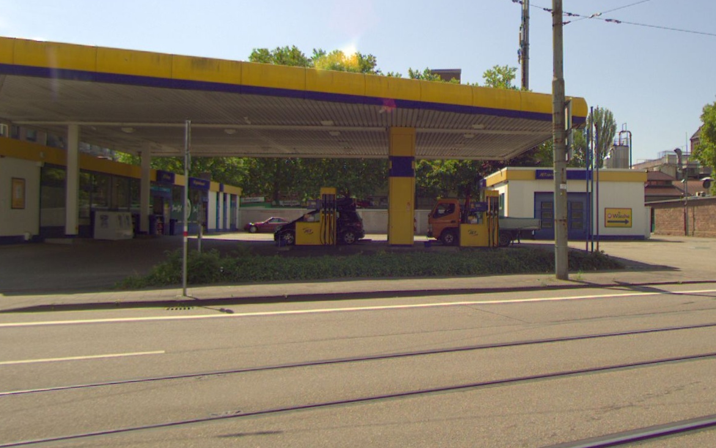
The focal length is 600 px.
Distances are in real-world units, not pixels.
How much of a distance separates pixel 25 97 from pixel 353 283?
46.5 feet

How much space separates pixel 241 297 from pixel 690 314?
26.2 feet

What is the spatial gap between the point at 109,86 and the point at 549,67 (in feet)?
41.7

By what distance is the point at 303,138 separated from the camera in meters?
30.0

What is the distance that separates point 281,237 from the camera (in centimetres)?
2419

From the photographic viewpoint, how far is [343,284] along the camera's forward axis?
13.0 m

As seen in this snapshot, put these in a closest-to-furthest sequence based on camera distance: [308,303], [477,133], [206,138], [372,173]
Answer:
[308,303] < [477,133] < [206,138] < [372,173]

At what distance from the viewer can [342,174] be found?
189ft

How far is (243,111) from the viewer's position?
22172 millimetres

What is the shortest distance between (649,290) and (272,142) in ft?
78.0

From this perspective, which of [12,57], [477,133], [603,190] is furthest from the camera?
[603,190]

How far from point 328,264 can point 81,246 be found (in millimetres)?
10180

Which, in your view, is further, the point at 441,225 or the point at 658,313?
the point at 441,225

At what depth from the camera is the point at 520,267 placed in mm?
16801

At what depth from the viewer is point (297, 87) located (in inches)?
697

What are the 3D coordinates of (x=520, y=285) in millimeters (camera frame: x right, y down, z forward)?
(3779, 1373, 13682)

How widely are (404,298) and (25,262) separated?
11.5m

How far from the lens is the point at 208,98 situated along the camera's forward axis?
19.8 m

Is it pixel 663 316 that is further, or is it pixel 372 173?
pixel 372 173

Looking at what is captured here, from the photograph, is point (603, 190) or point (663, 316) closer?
point (663, 316)

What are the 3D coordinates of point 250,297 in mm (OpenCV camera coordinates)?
(-2055, 1356, 12105)

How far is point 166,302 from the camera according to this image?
11.7 meters

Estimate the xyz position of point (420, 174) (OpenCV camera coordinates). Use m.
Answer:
(5.15, -3.86, 48.97)
